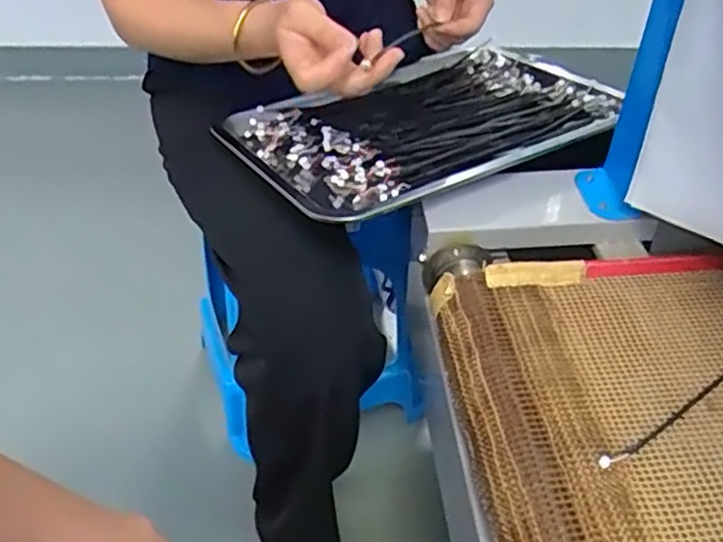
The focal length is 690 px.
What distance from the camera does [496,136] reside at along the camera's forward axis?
693mm

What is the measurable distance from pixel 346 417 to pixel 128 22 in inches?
18.71

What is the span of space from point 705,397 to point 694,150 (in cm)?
20.3

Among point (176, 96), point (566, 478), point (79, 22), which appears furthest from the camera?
point (79, 22)

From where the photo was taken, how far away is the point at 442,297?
57.2 centimetres

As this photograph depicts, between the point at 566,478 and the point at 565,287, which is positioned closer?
the point at 566,478

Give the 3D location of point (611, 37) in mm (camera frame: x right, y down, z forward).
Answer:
(616, -574, 1713)

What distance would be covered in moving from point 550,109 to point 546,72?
116mm

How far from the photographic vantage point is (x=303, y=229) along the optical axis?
2.147 ft

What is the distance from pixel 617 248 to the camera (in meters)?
0.63

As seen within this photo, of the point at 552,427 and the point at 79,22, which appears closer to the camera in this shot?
the point at 552,427

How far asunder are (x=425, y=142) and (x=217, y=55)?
22.8 cm

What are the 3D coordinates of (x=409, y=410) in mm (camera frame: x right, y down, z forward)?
(81, 234, 1140)

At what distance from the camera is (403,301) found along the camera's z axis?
104.6 cm

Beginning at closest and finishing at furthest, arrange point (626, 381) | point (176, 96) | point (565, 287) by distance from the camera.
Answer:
1. point (626, 381)
2. point (565, 287)
3. point (176, 96)

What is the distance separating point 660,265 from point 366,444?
2.045 feet

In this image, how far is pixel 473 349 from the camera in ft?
1.72

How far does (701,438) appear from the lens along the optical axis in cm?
45.8

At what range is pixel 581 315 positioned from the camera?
54.6cm

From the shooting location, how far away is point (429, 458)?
1.08 m

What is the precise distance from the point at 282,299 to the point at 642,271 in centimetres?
33.3

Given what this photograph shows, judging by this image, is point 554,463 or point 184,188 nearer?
point 554,463

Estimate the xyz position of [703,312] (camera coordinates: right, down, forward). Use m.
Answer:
(0.276, 0.034, 0.548)
